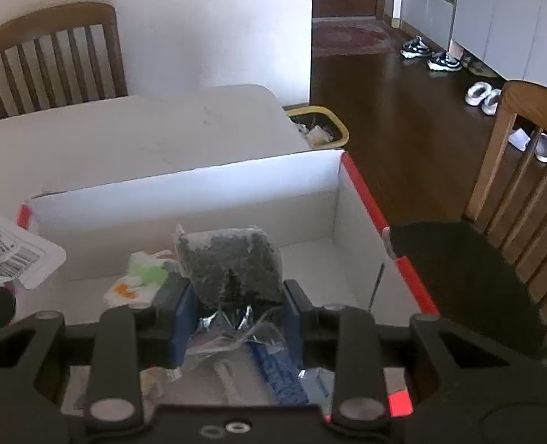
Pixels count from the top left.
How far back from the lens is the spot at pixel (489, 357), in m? Roughly 0.07 m from the viewpoint.
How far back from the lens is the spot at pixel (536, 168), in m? Roughly 1.66 m from the viewpoint.
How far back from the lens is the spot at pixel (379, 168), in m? Roughly 1.72 m from the viewpoint.
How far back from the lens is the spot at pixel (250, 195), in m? Roughly 0.37 m from the viewpoint.
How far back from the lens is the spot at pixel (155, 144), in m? Roughly 0.55 m from the viewpoint.
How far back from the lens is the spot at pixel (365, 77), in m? Roughly 2.28 m from the viewpoint.
